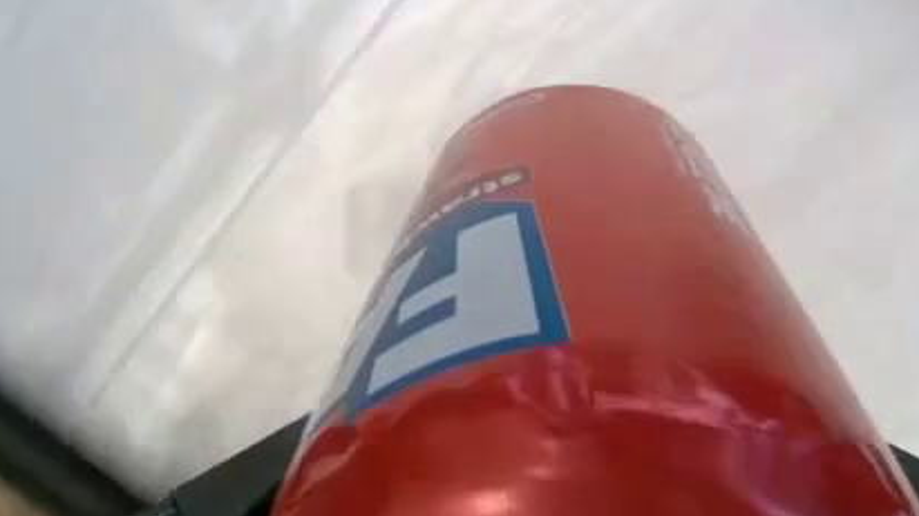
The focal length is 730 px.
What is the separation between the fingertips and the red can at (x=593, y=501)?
The red can at (x=593, y=501) is 0.055 m away.
